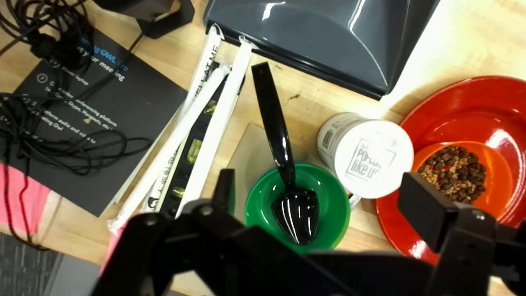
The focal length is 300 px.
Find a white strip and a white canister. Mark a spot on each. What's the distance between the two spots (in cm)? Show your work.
White strip: at (183, 128), depth ≈ 33.5 cm
White canister: at (364, 145), depth ≈ 29.3 cm
Gap in the image plane ≈ 18.8 cm
Depth gap = 33.5 - 29.3 = 4.2 cm
Straight-line distance = √(gap in the image plane² + depth gap²) = √(18.8² + 4.2²) = 19.3 cm
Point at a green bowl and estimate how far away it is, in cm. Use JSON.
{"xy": [314, 179], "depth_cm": 36.5}
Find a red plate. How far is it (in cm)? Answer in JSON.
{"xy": [474, 111], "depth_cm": 37.0}
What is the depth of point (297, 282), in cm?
7.2
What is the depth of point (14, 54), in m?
0.343
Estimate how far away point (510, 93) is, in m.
0.358
